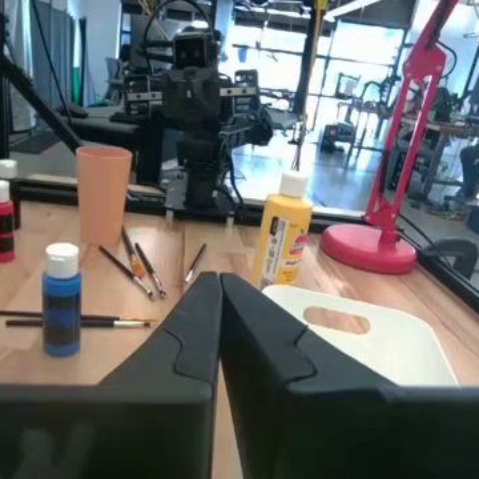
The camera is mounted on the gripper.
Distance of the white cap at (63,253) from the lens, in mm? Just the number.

353

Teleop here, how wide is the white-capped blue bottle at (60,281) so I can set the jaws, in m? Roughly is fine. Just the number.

0.03

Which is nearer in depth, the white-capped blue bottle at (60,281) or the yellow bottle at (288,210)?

white-capped blue bottle

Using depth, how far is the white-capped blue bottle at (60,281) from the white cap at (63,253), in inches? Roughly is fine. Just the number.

1

